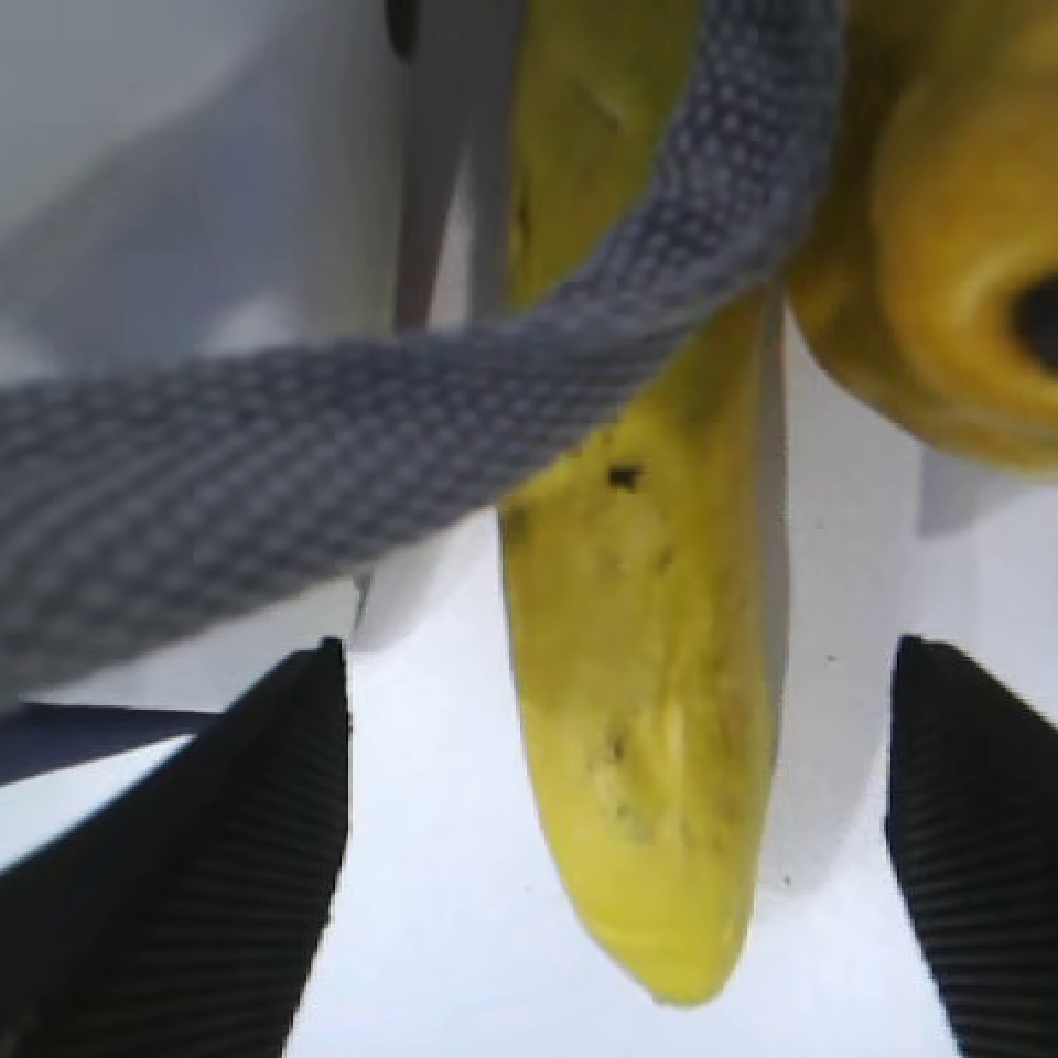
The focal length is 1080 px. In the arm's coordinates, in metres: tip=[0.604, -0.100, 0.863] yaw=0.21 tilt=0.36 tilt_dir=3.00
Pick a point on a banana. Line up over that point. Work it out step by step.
Banana: at (651, 706)
Where the gripper would land: (611, 716)
Gap right in the image ~ 0.005 m
Gap up in the image ~ 0.002 m
Image right, in the arm's axes = (cos(yaw), sin(yaw)) = (cos(0.21), sin(0.21)) = (0.978, 0.208)
Image up, in the arm's axes = (-sin(yaw), cos(yaw)) = (-0.208, 0.978)
Move = gap right * image right + gap up * image up = 0.005 * (0.978, 0.208) + 0.002 * (-0.208, 0.978) = (0.004, 0.003) m
New position = tip + move = (0.604, -0.100) + (0.004, 0.003) = (0.608, -0.097) m
Distance to move = sqrt(0.004**2 + 0.003**2) = 0.005 m
Lined up before moving (within 0.02 m)? 0.005 < 0.02, so yes
